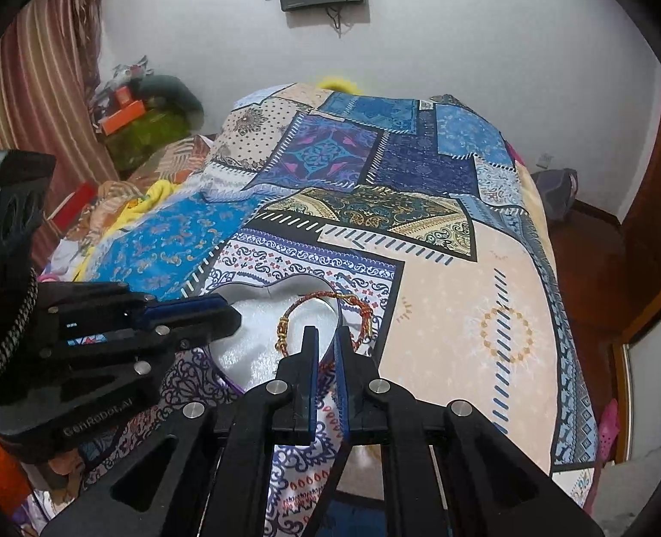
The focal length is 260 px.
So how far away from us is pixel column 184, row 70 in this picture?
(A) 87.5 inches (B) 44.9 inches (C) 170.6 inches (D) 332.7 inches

B

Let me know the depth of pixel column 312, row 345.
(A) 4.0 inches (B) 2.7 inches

A

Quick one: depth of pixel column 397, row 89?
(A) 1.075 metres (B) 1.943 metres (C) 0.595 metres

A

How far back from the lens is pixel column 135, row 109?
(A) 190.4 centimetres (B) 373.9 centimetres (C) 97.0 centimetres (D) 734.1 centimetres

C

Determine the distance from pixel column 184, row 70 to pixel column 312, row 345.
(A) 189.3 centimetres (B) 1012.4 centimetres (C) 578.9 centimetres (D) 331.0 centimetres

A

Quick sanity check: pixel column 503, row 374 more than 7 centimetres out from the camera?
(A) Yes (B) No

A

